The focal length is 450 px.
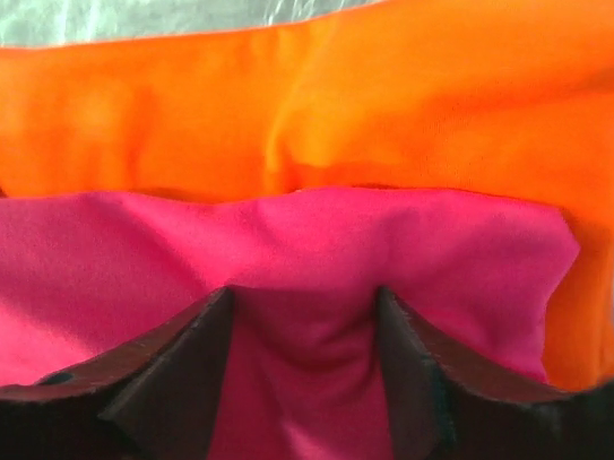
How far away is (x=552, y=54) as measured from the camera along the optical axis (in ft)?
0.407

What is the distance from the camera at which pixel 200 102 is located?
6.56 inches

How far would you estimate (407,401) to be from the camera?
0.098 metres

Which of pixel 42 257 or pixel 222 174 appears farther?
pixel 222 174

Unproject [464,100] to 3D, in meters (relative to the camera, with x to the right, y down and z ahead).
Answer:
(0.047, -0.039, 0.132)

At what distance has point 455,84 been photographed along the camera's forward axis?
0.433 ft

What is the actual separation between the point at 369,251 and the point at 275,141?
0.054m

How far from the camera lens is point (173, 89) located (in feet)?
0.551

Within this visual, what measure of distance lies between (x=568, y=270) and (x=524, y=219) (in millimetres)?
24

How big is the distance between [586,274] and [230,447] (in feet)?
0.401

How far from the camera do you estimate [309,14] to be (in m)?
0.227

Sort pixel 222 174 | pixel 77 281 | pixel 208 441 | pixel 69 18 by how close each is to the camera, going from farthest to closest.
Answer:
pixel 69 18 → pixel 222 174 → pixel 77 281 → pixel 208 441

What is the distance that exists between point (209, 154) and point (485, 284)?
4.17 inches

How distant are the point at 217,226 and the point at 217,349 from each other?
0.123 feet

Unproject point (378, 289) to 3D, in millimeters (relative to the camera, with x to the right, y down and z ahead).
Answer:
(22, 19, 138)

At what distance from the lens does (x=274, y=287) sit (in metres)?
0.137

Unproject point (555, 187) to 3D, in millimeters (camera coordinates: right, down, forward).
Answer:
(76, -13, 133)

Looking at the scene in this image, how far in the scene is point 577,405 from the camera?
3.9cm

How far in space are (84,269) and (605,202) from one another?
0.534 ft

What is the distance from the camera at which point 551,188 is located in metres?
0.133

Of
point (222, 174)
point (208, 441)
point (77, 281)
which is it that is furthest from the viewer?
point (222, 174)

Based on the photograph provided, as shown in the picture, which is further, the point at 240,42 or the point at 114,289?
the point at 240,42
